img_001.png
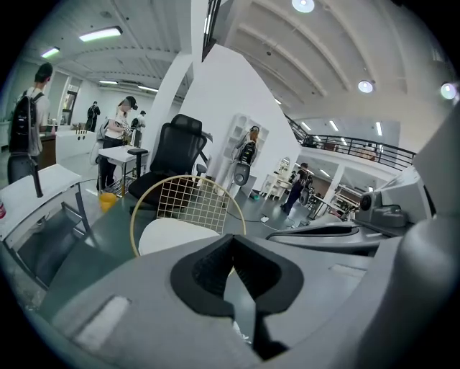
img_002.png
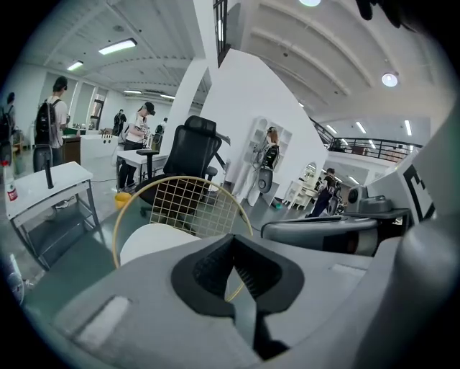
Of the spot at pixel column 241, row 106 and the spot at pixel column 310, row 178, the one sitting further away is the spot at pixel column 310, row 178.
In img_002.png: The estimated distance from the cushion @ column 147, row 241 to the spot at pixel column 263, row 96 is 10.4 feet.
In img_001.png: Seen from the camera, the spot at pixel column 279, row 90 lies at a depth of 16.6 feet.
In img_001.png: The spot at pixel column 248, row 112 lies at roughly 8.2 feet from the camera.
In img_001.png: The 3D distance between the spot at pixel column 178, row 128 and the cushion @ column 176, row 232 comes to 3.4 feet.
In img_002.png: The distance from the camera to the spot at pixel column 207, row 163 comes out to 3.6 feet.
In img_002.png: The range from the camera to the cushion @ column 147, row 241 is 1.1 feet.
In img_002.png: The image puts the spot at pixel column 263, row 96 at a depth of 7.2 feet.
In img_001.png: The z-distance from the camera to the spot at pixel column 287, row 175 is 11.7 feet.
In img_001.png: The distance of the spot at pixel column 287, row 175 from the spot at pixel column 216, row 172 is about 8.2 feet.
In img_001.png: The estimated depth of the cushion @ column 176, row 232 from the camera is 1.6 feet.
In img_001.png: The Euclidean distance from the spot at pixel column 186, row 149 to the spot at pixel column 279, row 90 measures 24.3 feet.
